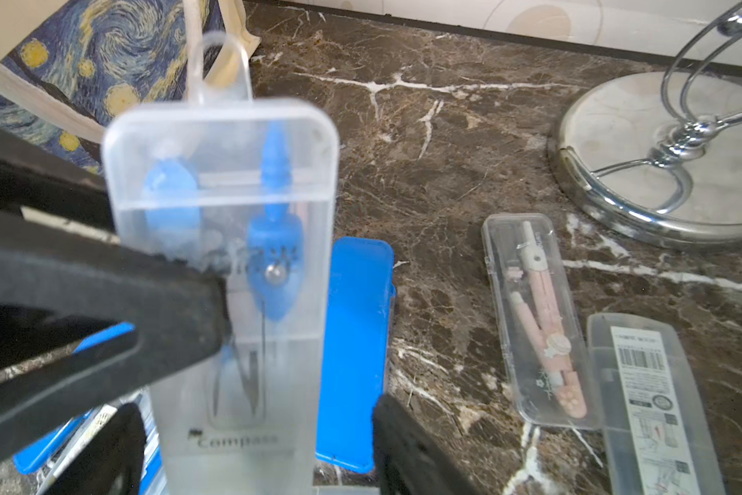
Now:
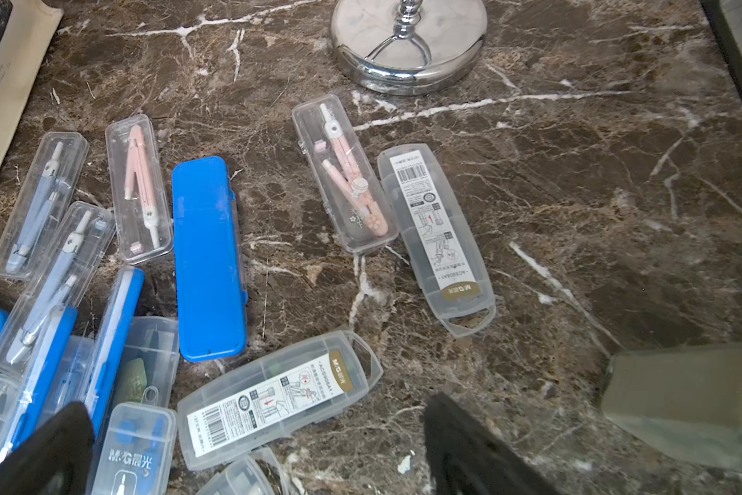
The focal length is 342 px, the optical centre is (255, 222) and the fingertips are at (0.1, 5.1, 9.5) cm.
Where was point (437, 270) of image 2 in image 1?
out of view
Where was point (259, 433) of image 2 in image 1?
out of view
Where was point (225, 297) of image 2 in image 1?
[364, 405]
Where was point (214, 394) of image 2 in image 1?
out of view
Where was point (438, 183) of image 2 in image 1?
[680, 387]
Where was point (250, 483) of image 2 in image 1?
out of view
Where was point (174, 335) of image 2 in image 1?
[310, 427]
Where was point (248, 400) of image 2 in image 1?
out of view
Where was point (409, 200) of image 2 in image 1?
[629, 393]
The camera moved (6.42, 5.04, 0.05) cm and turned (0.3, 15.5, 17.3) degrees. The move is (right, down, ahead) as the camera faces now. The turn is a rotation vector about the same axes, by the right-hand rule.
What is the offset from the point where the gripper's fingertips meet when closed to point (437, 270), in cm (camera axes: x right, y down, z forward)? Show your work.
In image 1: out of view, so can't triangulate
Depth ≈ 23.8 cm
Right of the camera ≈ 12.7 cm
Down from the camera ≈ 3.1 cm
Offset = (right, down, depth) - fingertips = (12.7, 3.1, 23.8) - (0.1, 5.1, 9.5) = (12.6, -2.0, 14.3) cm
Between the fingers? no
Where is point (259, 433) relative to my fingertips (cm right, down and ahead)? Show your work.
In image 1: out of view, so can't triangulate
Depth ≈ 21.8 cm
Right of the camera ≈ 0.3 cm
Down from the camera ≈ 12.6 cm
Offset = (right, down, depth) - fingertips = (0.3, 12.6, 21.8) - (0.1, 5.1, 9.5) = (0.2, 7.5, 12.3) cm
Between the fingers? no
